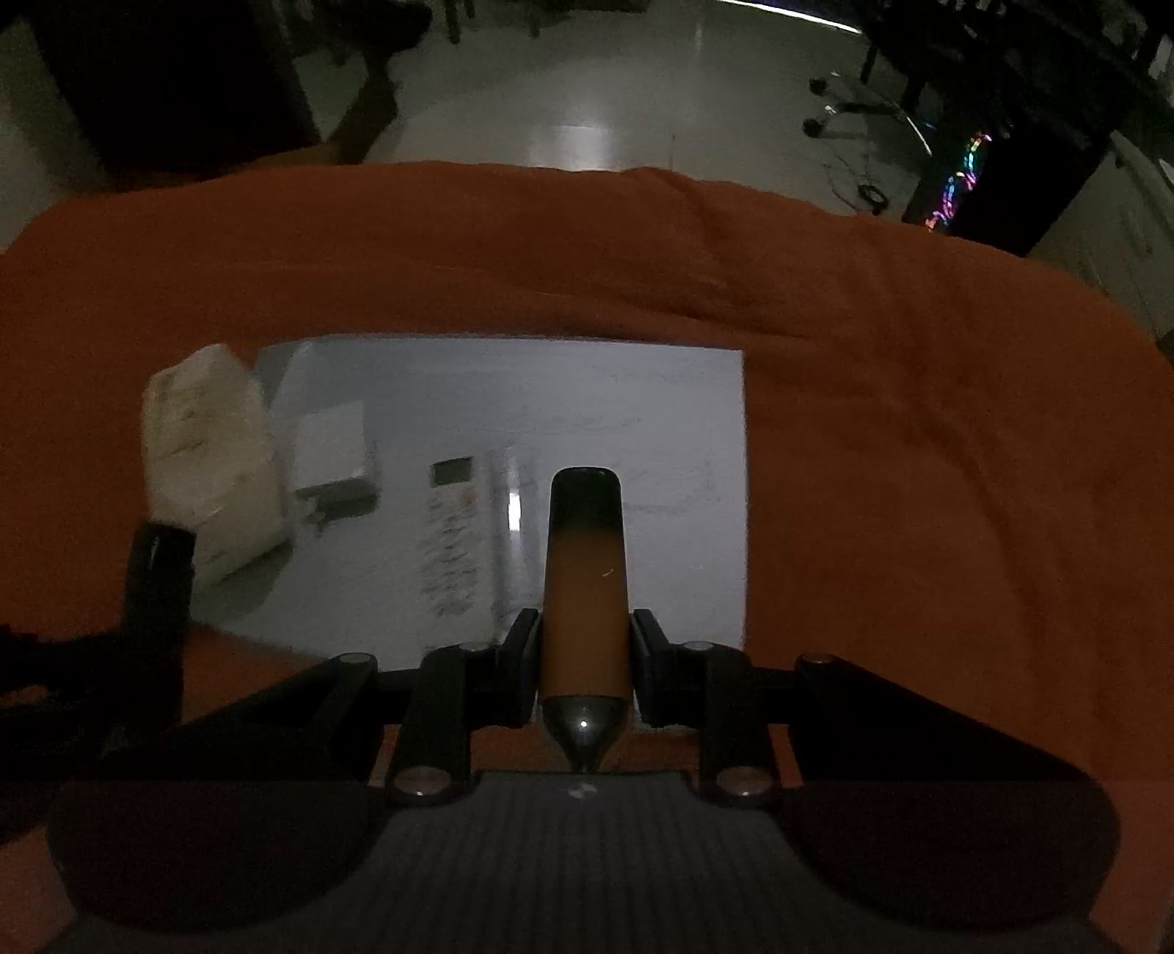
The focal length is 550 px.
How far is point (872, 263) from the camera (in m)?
0.446
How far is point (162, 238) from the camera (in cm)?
49.2
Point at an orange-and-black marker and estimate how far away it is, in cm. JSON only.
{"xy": [585, 684], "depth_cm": 11.8}
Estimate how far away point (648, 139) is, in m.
1.217
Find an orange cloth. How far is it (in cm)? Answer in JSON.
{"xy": [960, 425], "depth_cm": 39.2}
